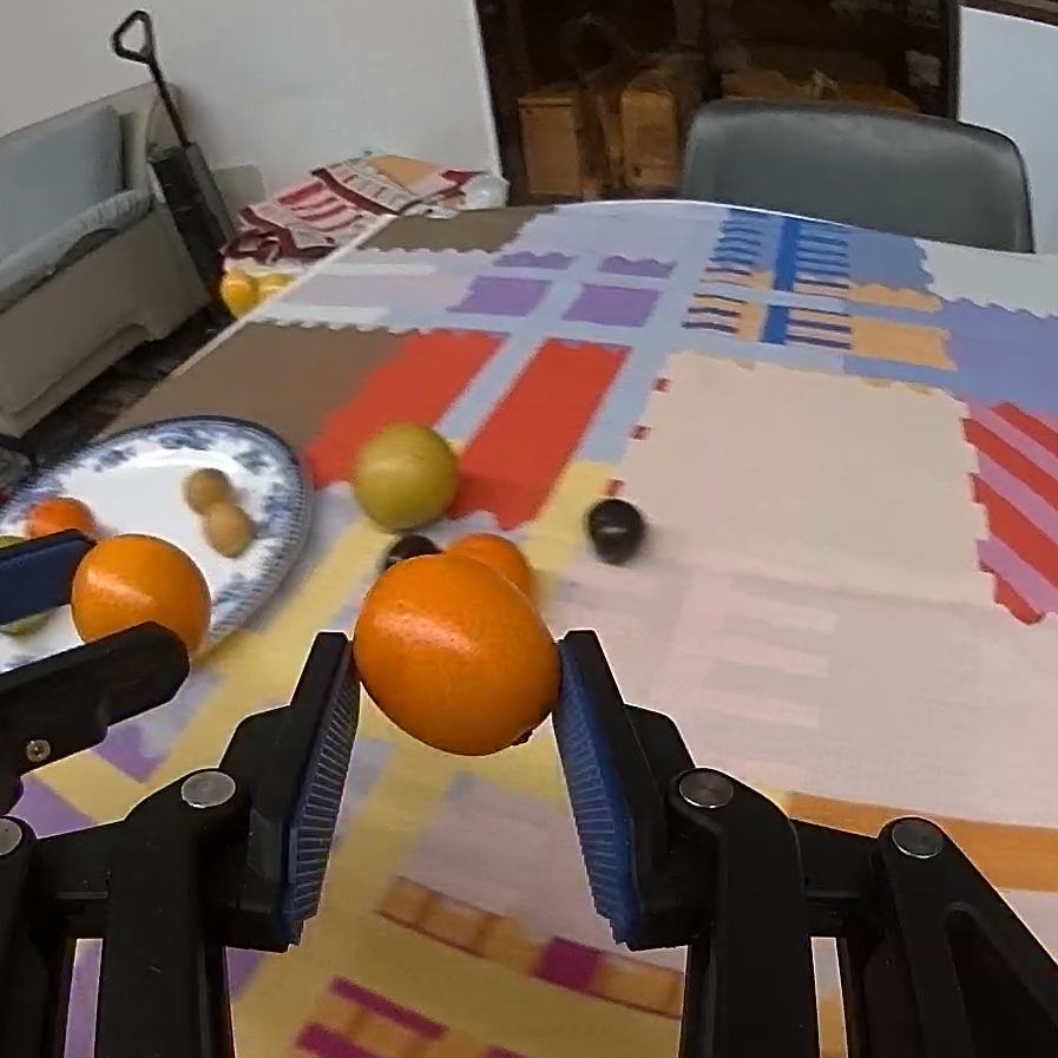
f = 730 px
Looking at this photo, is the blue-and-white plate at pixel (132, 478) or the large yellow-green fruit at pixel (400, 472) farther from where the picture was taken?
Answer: The blue-and-white plate is further away.
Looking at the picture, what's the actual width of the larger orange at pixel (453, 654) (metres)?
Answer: 0.034 m, roughly.
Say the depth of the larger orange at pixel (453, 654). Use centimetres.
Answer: It's 10.3 cm away.
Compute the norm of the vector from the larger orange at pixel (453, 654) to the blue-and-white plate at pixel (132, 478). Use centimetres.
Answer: The distance is about 36.9 cm.
